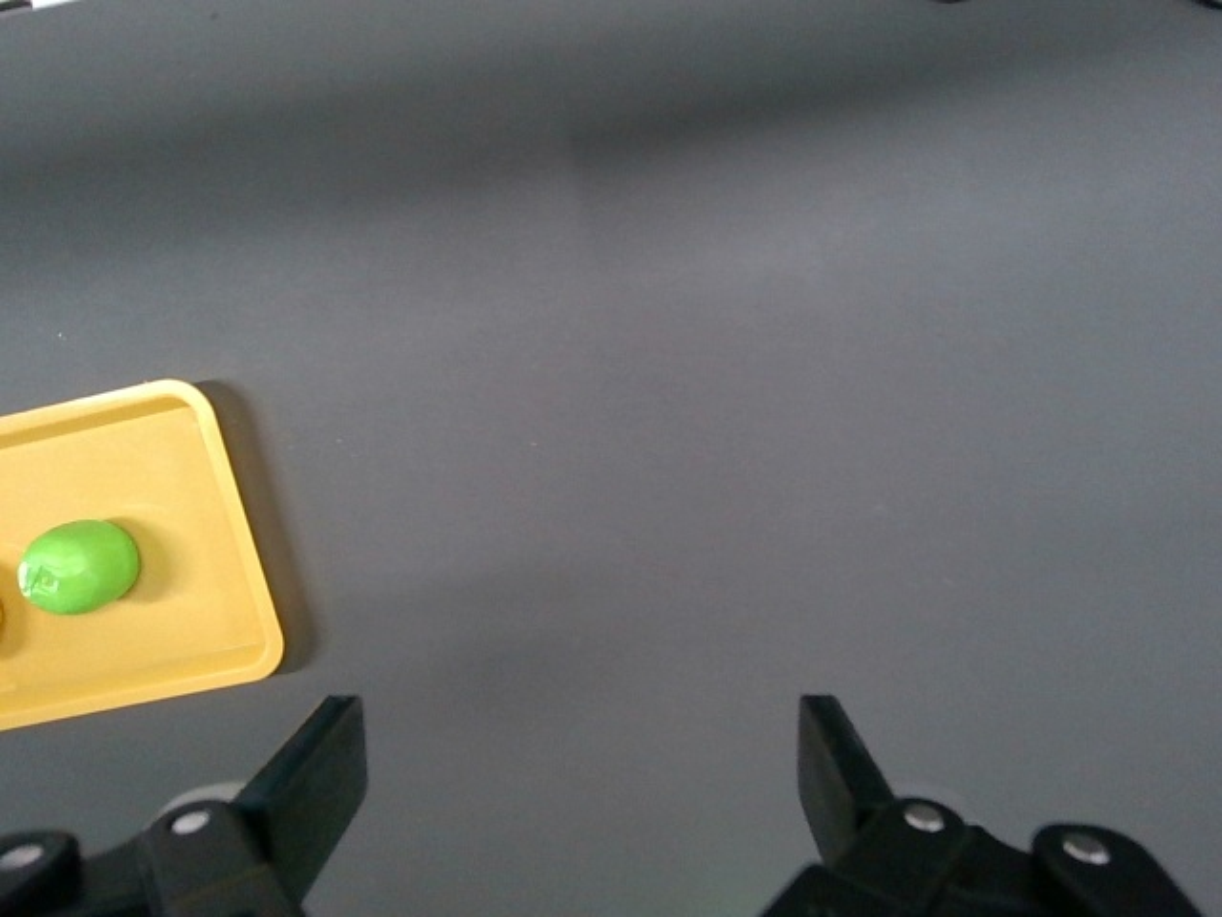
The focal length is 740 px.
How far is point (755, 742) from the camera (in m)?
0.660
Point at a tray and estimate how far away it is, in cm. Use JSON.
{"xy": [132, 679], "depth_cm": 66.7}
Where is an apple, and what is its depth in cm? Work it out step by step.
Position in the image: (77, 568)
Endpoints: (67, 523), (89, 610)
Apparent span = √((89 − 67)² + (610 − 523)²) = 90 px
Physical span ≈ 7.4 cm
Distance from the camera = focal length × physical span / apparent span = 740 × 7.4 / 90 = 60.8 cm
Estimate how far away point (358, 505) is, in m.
0.639
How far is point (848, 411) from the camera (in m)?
0.605
